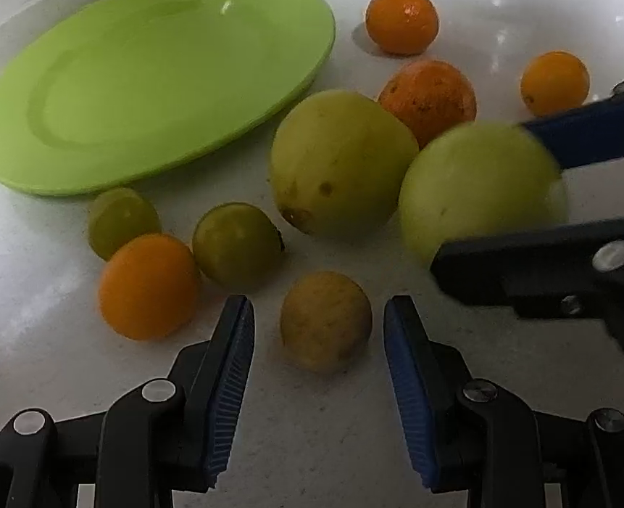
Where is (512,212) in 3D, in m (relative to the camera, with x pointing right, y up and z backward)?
(0.049, 0.009, -0.100)

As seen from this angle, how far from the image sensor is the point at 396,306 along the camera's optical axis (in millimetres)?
114

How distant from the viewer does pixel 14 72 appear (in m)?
0.228

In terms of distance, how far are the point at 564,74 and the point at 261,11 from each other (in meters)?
0.183

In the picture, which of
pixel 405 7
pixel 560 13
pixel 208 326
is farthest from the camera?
pixel 560 13

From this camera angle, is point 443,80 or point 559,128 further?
point 443,80

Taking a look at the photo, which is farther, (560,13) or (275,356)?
(560,13)

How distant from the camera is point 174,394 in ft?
0.254

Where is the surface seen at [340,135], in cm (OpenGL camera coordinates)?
(0.8, 3.5, -13.0)

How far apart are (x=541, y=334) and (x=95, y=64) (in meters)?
0.282

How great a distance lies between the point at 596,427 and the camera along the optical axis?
0.215 feet

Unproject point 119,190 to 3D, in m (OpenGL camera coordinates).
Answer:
(-0.071, 0.022, -0.153)

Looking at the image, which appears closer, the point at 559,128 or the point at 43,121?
the point at 559,128

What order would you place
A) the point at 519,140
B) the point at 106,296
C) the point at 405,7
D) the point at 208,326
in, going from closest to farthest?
the point at 519,140, the point at 106,296, the point at 208,326, the point at 405,7

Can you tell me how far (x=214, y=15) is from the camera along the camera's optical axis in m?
0.259

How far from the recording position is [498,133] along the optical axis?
10.7cm

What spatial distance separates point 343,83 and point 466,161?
13.0cm

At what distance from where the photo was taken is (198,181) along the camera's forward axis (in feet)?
0.605

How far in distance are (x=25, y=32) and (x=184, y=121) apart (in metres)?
0.195

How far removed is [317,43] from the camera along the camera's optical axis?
8.12 inches

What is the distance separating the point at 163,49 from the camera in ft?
0.801

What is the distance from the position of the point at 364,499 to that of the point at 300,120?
0.116 metres

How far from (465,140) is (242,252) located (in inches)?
2.92
